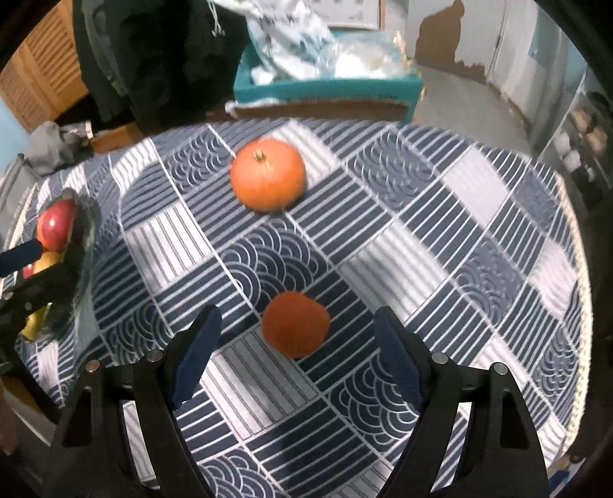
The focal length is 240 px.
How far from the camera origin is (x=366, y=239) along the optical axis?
197 millimetres

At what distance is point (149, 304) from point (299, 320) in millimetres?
140

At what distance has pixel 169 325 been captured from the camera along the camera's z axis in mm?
175

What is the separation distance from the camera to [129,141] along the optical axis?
2.163 feet

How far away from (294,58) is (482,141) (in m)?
0.890

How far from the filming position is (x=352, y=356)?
162 mm

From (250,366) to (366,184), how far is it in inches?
7.42

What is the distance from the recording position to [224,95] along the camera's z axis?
56.7 centimetres

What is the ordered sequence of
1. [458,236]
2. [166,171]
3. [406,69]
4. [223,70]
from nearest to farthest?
1. [458,236]
2. [166,171]
3. [406,69]
4. [223,70]

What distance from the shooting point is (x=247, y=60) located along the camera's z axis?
391mm

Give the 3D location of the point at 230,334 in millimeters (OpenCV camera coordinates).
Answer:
(-53, 69, 174)

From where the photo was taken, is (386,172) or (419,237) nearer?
(419,237)

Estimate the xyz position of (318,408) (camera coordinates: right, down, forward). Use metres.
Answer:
(0.017, 0.118, 0.145)

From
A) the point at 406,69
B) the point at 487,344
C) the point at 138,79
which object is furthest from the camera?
the point at 138,79

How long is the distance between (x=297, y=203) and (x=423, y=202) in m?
0.121

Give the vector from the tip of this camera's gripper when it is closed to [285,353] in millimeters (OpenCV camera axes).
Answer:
(-8, 30, 10)

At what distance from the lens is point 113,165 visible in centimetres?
25.2

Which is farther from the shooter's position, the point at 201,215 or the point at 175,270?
the point at 201,215

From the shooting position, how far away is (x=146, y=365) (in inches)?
2.48

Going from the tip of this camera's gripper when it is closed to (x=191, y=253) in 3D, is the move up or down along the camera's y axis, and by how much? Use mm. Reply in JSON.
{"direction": "up", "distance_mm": 31}

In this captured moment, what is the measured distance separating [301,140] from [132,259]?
206 mm

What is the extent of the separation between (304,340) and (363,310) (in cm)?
6.0

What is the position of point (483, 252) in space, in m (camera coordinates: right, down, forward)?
(0.180, 0.005, 0.176)

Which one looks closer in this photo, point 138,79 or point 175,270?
point 175,270

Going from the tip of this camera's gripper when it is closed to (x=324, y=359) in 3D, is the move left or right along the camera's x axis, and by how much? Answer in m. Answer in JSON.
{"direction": "right", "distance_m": 0.020}

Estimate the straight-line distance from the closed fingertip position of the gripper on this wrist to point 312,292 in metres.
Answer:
0.057

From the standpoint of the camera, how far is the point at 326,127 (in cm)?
22.0
